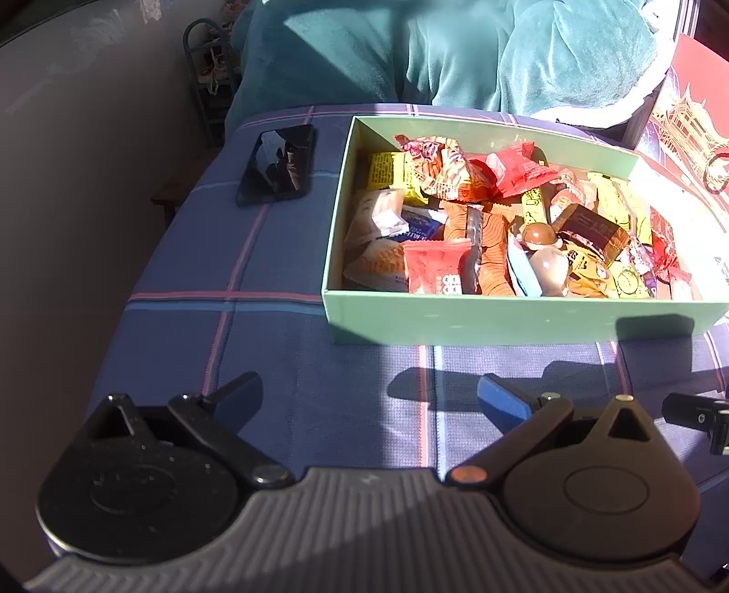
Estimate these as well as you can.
Estimate the camera's range to the black phone at (278, 164). Roughly is fine.
Answer: 14 inches
Seen from the camera, which is farther off, the plush teal garment at (456, 59) or the small metal rack at (207, 78)?
Answer: the small metal rack
the camera and the woven blue tablecloth at (274, 319) more than 21 inches apart?
Answer: no
Could you estimate how far pixel (216, 173) is from the camera? Roughly is fine.
Answer: 15 inches
Measured from the camera, is pixel (526, 435) farther than pixel (580, 236)?
Answer: no
What's the straight distance from the plush teal garment at (456, 59) over to the woven blue tablecloth at (274, 319)? Roughly is fine.
Answer: 21 inches
